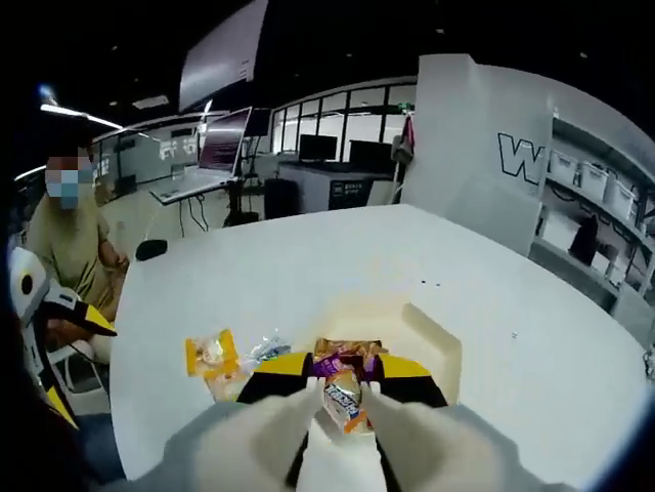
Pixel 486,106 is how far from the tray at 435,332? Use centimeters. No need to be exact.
Estimated: 258 centimeters.
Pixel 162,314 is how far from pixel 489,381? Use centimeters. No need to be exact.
Estimated: 52 centimeters.
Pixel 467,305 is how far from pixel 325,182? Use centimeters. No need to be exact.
Estimated: 196 centimeters.
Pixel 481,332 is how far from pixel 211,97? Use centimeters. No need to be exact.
Estimated: 96 centimeters.
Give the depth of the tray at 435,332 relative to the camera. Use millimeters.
Estimated at 276 millimeters.
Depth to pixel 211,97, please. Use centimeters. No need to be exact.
48 centimeters or so.
